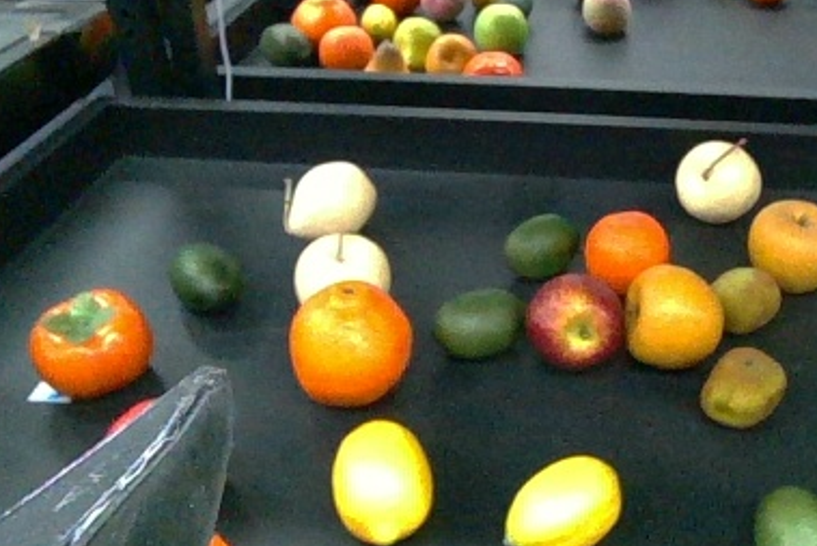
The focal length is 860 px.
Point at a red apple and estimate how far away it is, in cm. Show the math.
Pixel: (574, 318)
Opposite edges: (527, 321), (624, 321)
Size in the image = 624 - 527 = 97 px
True size: about 8.1 cm
Distance = focal length * true size / size in the image = 860 * 8.1 / 97 = 71.8 cm
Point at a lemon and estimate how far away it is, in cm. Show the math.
Pixel: (563, 510)
Opposite edges: (509, 508), (619, 508)
Size in the image = 619 - 509 = 110 px
True size: about 7.4 cm
Distance = focal length * true size / size in the image = 860 * 7.4 / 110 = 57.9 cm
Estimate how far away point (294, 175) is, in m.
1.02
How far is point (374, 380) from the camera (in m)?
0.66
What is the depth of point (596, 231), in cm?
81.3
